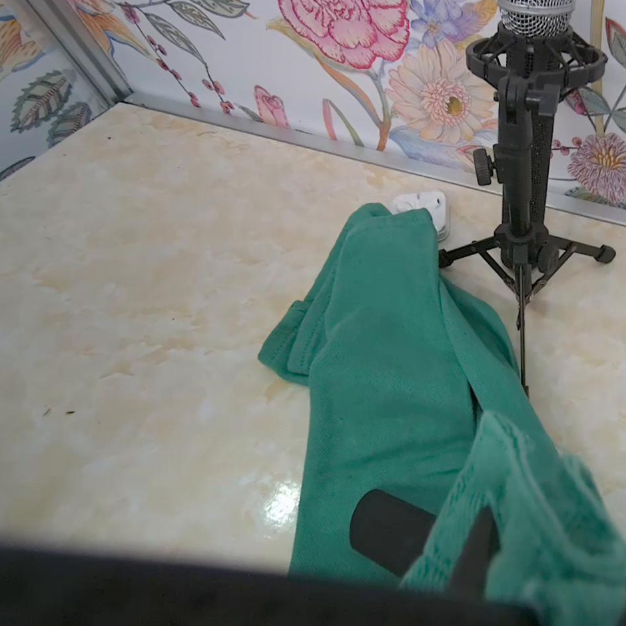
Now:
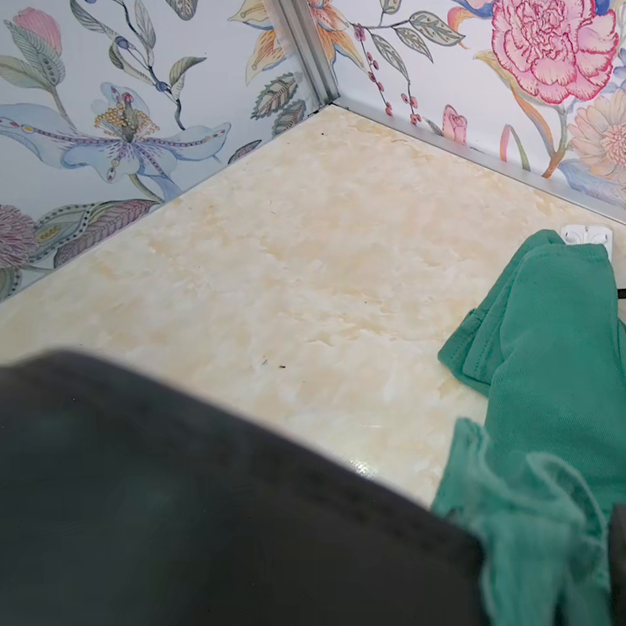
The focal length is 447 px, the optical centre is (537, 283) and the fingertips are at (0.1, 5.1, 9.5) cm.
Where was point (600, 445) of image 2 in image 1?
[429, 410]
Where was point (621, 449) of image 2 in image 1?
[450, 409]
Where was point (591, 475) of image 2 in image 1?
[428, 440]
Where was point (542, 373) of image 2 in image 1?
[365, 352]
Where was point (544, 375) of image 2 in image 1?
[367, 353]
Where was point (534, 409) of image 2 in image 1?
[358, 391]
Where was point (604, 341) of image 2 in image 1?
[429, 306]
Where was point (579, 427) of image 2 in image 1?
[406, 397]
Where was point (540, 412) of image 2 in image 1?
[364, 392]
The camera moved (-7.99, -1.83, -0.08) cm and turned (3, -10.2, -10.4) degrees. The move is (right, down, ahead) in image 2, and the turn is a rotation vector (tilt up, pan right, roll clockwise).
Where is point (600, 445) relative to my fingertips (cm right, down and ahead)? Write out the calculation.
In image 1: (429, 410)
Lens distortion: small
Corrected for the turn = (429, 410) rotated by (-3, 10.2, 10.4) degrees = (486, 417)
Disparity in x = 486 - 600 = -114 px
Pixels from centre = 486 - 537 = -51 px
Depth = (focal length · move right - pixels from centre · move ahead) / disparity = (447 · (-7.99) - (-51) · (-0.08)) / (-114) = (-3571.53 - 4.08) / (-114) = -3575.61 / (-114) = 31.4 cm
Right of the camera ≈ 4.4 cm
Down from the camera ≈ 10.6 cm
Offset = (right, down, depth) - fingertips = (4.4, 10.6, 31.4) - (0.1, 5.1, 9.5) = (4.3, 5.5, 21.9) cm
Between the fingers? no
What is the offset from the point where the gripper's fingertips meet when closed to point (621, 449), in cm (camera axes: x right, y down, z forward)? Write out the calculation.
In image 1: (450, 409)
Lens distortion: small
Corrected for the turn = (450, 409) rotated by (-3, 10.2, 10.4) degrees = (506, 421)
Disparity in x = 506 - 621 = -115 px
Pixels from centre = 506 - 537 = -31 px
Depth = (focal length · move right - pixels from centre · move ahead) / disparity = (447 · (-7.99) - (-31) · (-0.08)) / (-115) = (-3571.53 - 2.48) / (-115) = -3574.01 / (-115) = 31.1 cm
Right of the camera ≈ 5.8 cm
Down from the camera ≈ 10.7 cm
Offset = (right, down, depth) - fingertips = (5.8, 10.7, 31.1) - (0.1, 5.1, 9.5) = (5.7, 5.6, 21.6) cm
Between the fingers? no
